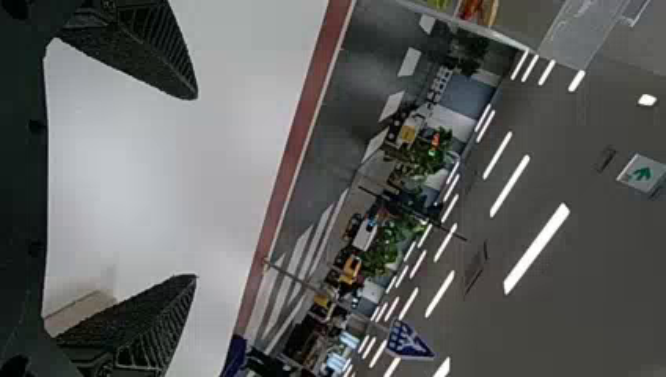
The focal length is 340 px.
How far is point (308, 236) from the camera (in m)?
5.002
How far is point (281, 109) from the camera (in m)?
0.543
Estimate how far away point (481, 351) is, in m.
3.933
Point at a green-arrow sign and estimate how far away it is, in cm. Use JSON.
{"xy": [643, 172], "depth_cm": 248.0}
